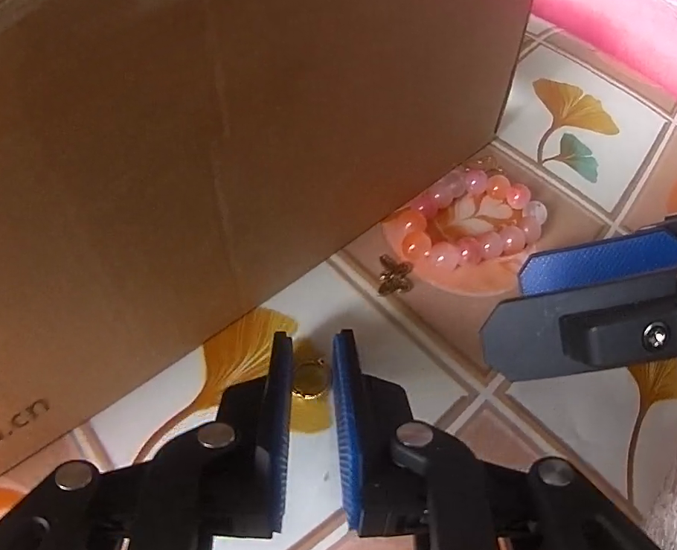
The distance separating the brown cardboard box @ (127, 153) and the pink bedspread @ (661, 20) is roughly 15 in.
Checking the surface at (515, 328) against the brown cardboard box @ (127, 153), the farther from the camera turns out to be the surface at (515, 328).
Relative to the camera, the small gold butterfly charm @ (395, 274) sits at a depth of 6 in.
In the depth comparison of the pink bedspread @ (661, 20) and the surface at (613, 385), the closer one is the surface at (613, 385).
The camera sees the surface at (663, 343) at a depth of 3 in.
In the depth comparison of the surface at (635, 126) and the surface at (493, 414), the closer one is the surface at (493, 414).
